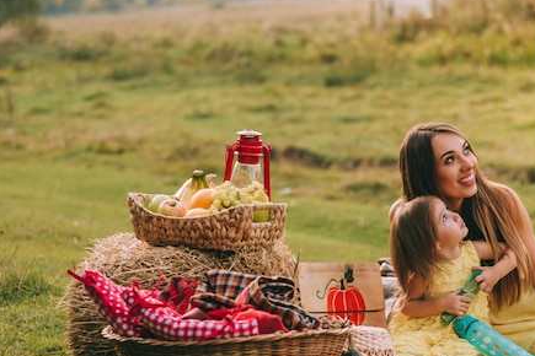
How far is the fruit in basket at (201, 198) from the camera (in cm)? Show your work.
Edges: (190, 199), (213, 199)
True span ~ 13.1 cm
Span in the image = 213 - 190 = 23 px
Focal length ~ 1020 px
Distance from the camera = focal length * true span / span in the image = 1020 * 13.1 / 23 = 581.0 cm
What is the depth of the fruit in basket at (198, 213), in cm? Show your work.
Edges: (184, 214), (209, 210)
True span ~ 13.9 cm
Span in the image = sqrt((209 - 184)**2 + (214 - 210)**2) = 25 px
Distance from the camera = focal length * true span / span in the image = 1020 * 13.9 / 25 = 567.1 cm
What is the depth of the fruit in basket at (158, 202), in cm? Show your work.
Edges: (168, 195), (152, 212)
True span ~ 13.5 cm
Span in the image = sqrt((168 - 152)**2 + (212 - 195)**2) = 23 px
Distance from the camera = focal length * true span / span in the image = 1020 * 13.5 / 23 = 598.7 cm
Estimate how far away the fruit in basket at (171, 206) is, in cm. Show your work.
Edges: (158, 207), (186, 211)
True span ~ 15.7 cm
Span in the image = sqrt((186 - 158)**2 + (211 - 207)**2) = 28 px
Distance from the camera = focal length * true span / span in the image = 1020 * 15.7 / 28 = 571.9 cm
